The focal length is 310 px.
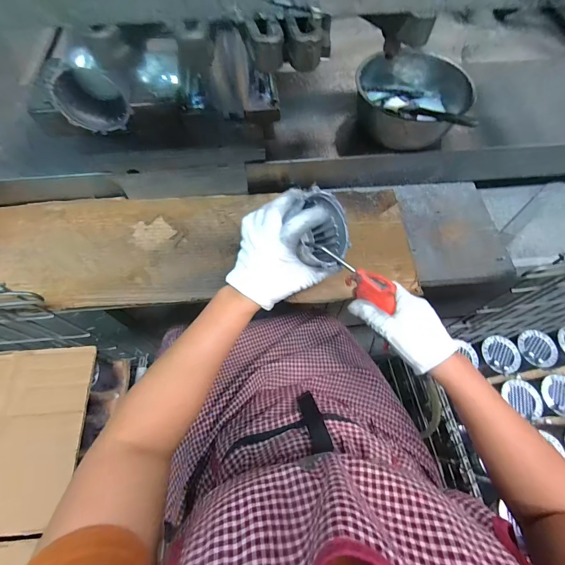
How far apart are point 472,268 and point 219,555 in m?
0.510

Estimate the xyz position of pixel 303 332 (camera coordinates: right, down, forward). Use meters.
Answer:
(0.045, 0.106, 0.650)

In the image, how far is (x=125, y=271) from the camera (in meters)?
0.486

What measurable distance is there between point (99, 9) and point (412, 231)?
48.8 centimetres

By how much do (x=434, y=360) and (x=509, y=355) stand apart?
51.3cm

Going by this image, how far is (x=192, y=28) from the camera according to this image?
0.923ft

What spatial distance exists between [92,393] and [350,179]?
2.047ft

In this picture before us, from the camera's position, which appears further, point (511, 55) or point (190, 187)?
point (511, 55)

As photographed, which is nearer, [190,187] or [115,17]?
[115,17]

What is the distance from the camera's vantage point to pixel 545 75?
0.620 m

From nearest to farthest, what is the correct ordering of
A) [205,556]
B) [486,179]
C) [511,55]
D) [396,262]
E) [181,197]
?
[205,556] → [396,262] → [181,197] → [486,179] → [511,55]

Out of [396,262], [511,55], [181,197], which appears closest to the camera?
[396,262]

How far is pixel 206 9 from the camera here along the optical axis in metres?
0.271

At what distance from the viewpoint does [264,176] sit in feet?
1.825

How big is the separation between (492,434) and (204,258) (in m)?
0.441

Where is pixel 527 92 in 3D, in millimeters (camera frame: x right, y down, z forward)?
(496, -386, 629)

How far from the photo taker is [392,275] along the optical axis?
488 mm

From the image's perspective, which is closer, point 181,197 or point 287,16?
point 287,16

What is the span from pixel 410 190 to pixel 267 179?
10.42 inches

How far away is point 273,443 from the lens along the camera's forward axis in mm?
419

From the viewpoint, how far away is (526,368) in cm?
70.8

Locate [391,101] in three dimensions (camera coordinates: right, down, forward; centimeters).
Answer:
(18.8, -31.2, 53.4)

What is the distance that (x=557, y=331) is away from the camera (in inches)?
28.75
